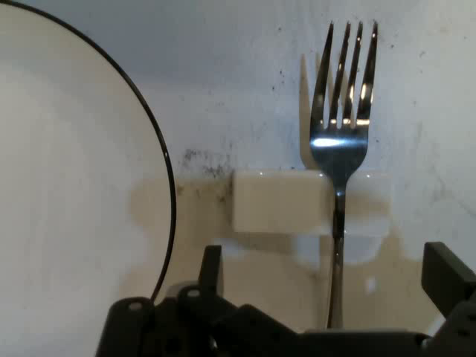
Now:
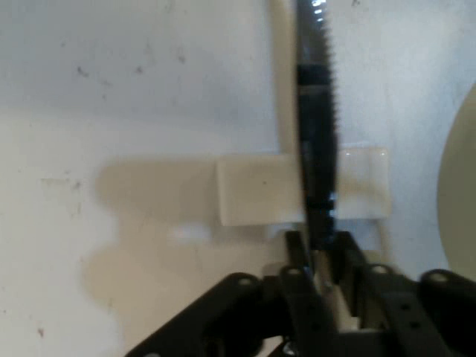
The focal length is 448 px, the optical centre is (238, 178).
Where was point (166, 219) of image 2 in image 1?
out of view
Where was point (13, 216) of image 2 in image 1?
out of view
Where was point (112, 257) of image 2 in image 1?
out of view
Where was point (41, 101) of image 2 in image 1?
out of view
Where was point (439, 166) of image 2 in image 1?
out of view
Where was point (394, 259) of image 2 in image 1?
out of view
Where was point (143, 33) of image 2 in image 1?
out of view
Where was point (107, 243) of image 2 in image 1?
out of view
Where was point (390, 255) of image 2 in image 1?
out of view
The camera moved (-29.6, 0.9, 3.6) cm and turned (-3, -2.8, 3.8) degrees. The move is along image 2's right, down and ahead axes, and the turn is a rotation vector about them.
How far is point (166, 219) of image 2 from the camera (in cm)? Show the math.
In image 1: out of view, so can't triangulate
Depth ≈ 21.7 cm
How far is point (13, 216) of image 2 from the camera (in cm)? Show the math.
In image 1: out of view, so can't triangulate
Depth ≈ 22.3 cm
